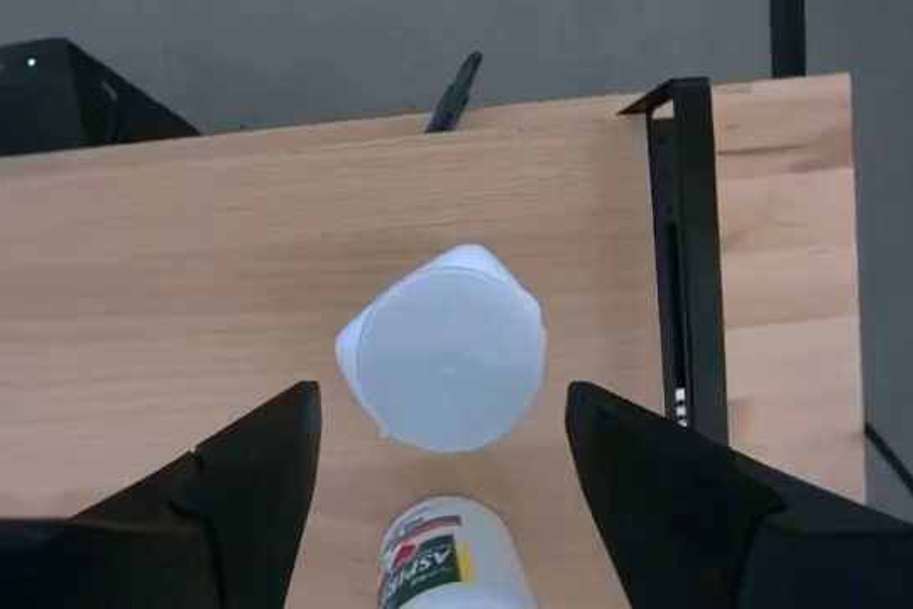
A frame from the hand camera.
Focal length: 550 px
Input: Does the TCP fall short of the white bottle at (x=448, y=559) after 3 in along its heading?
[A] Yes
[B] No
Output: B
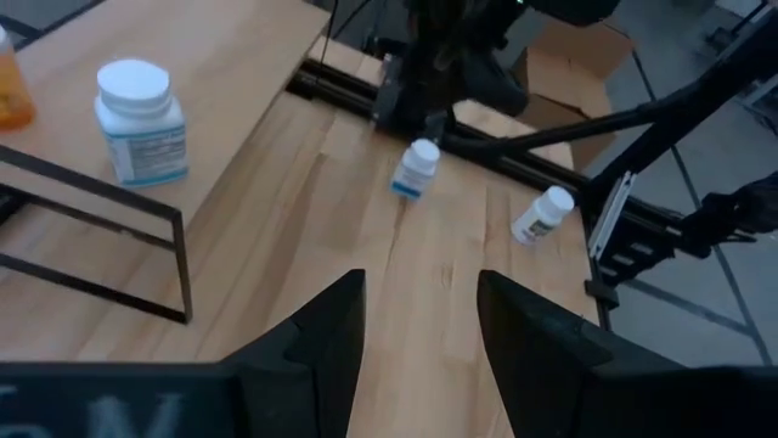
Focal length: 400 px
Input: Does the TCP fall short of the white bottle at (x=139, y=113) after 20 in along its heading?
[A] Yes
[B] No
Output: B
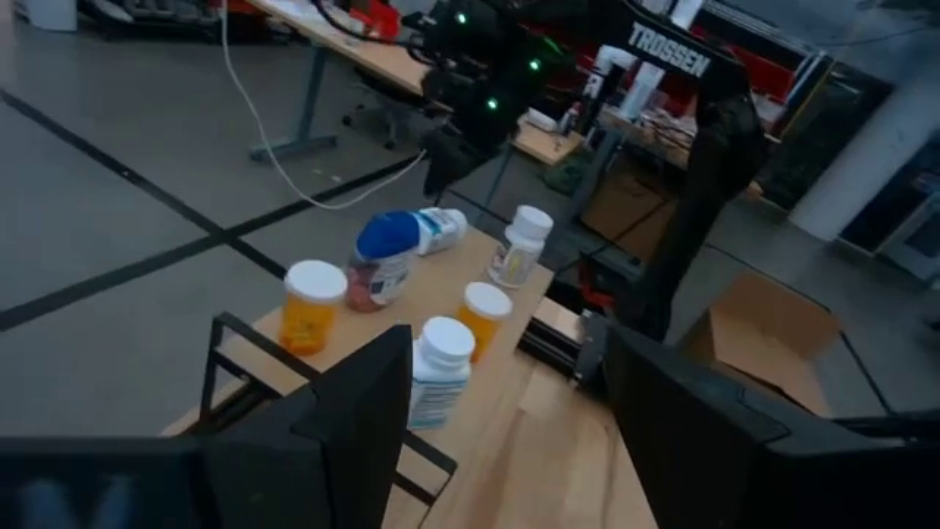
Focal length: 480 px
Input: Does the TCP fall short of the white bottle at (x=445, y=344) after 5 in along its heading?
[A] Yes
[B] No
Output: A
